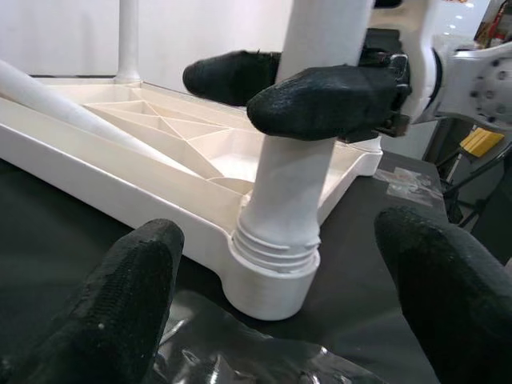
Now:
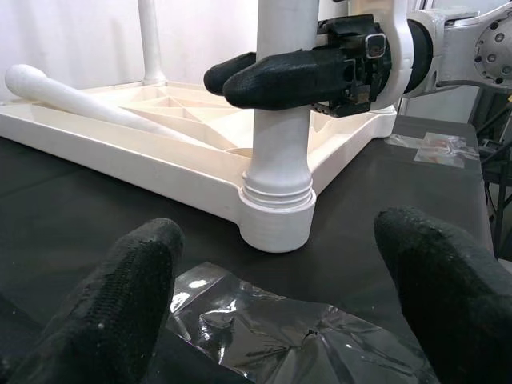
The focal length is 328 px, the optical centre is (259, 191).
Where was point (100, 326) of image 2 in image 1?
on the gripper
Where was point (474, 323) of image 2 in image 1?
on the gripper
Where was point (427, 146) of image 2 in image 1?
[397, 180]
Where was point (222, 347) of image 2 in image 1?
out of view
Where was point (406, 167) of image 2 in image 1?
[381, 200]
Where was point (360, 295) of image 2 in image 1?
[347, 335]
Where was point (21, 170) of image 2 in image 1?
out of view
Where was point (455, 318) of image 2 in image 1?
on the gripper
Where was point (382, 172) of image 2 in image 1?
[359, 203]
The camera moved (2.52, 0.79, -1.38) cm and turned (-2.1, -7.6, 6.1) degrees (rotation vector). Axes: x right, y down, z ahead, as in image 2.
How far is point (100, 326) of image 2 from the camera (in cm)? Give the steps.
Match in image 1: it moves with the camera, so can't triangulate
Estimated depth ≈ 5.8 cm
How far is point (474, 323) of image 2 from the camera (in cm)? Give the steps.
Match in image 1: it moves with the camera, so can't triangulate
Estimated depth ≈ 6.1 cm
